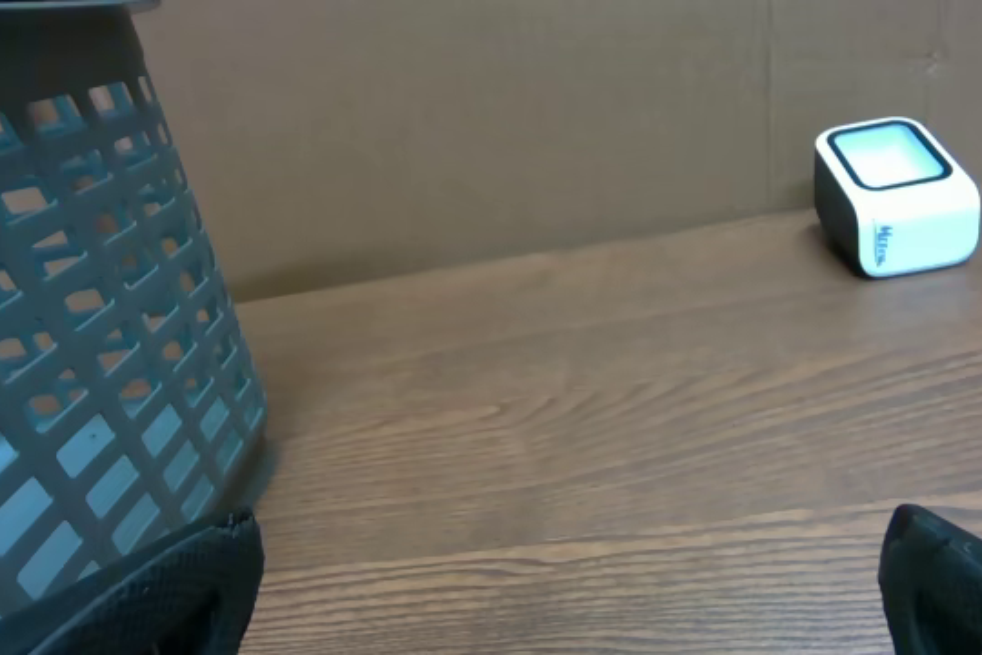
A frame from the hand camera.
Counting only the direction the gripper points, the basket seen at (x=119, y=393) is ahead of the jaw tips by 14.3 cm.
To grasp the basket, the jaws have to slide left.
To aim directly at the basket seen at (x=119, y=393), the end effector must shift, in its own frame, down.
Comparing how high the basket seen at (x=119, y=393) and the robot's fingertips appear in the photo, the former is higher.
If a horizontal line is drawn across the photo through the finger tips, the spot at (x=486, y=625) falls below it.
